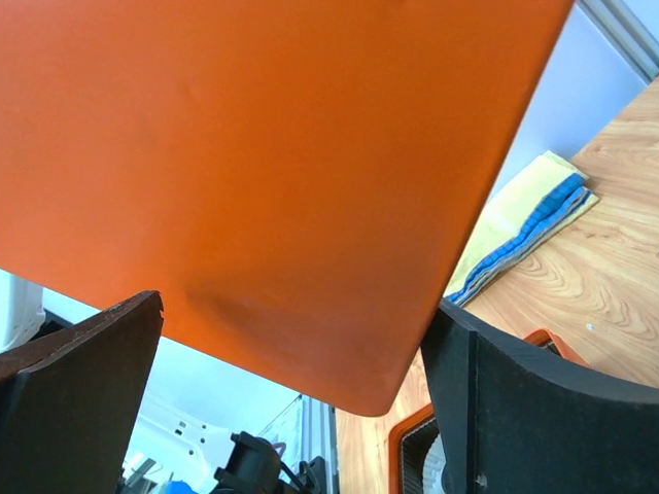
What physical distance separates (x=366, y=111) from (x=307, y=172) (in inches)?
0.84

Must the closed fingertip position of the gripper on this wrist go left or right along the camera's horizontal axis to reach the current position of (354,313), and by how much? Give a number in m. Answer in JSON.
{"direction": "right", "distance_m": 0.022}

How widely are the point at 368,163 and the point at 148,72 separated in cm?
6.1

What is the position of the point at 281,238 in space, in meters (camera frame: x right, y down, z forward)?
(-0.013, -0.002, 0.123)

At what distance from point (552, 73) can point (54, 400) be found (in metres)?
0.781

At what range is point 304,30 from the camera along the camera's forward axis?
9.6cm

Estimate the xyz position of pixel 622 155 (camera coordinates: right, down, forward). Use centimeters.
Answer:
(37.7, -11.8, 58.8)

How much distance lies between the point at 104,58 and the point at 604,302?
484 millimetres

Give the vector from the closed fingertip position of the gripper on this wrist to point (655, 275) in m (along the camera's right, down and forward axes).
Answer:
(0.317, 0.008, 0.277)

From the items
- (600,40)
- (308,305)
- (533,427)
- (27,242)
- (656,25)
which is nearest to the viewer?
(533,427)

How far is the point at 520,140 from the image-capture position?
2.368ft

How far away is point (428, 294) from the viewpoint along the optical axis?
118mm

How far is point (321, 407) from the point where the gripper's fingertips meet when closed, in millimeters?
666

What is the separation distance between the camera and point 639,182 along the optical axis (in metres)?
0.527

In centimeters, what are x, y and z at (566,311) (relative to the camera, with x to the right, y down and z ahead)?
(25.0, 6.8, 48.0)

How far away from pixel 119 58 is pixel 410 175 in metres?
0.080

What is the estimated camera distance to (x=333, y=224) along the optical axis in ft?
0.382

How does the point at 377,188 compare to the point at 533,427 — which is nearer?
the point at 533,427

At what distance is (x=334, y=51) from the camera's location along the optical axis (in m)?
0.096

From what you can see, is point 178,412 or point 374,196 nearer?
point 374,196

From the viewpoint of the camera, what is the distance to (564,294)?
0.499 metres

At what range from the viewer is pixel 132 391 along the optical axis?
4.85 inches

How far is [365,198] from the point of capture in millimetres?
111

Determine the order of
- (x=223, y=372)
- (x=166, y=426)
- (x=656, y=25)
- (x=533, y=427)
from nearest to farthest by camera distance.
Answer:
(x=533, y=427), (x=166, y=426), (x=656, y=25), (x=223, y=372)

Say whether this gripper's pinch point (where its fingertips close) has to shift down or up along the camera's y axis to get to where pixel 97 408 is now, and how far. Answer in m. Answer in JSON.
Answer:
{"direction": "down", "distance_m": 0.020}

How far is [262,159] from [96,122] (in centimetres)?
5.1

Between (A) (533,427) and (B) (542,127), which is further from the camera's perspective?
(B) (542,127)
